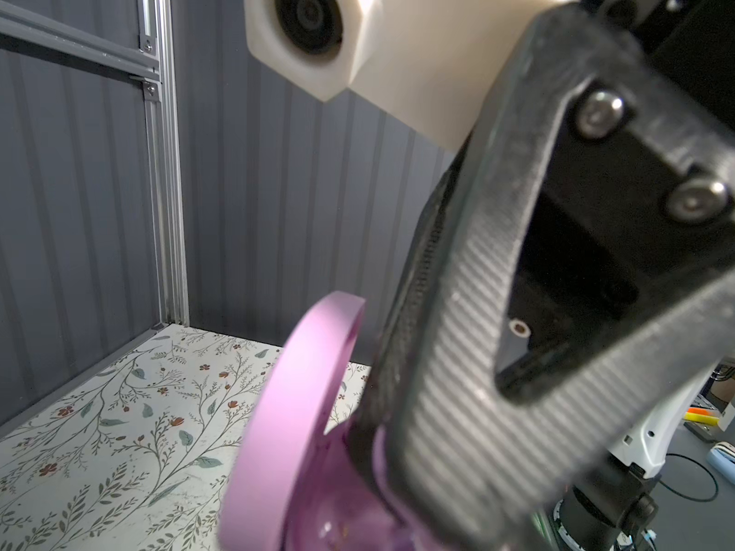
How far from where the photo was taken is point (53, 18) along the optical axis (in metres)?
0.425

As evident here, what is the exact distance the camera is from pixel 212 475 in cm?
41.8

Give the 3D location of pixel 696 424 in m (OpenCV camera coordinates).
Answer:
(0.711, 0.303, 0.607)

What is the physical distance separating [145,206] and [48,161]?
6.71 inches

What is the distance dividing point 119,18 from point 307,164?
32.9 centimetres

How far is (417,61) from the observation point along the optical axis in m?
0.079

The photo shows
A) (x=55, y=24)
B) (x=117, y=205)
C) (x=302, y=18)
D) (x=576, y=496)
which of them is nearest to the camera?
(x=302, y=18)

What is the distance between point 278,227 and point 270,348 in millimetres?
235

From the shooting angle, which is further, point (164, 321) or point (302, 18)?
point (164, 321)

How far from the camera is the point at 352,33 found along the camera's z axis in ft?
0.238

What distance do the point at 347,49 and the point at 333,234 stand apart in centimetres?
56.0

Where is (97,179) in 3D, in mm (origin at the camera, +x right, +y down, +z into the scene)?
(-422, -142, 525)

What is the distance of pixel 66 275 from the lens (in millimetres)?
509

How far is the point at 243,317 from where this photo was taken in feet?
2.400

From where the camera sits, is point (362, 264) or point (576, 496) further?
point (362, 264)

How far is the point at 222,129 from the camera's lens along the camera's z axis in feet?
1.968

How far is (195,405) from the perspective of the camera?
20.19 inches
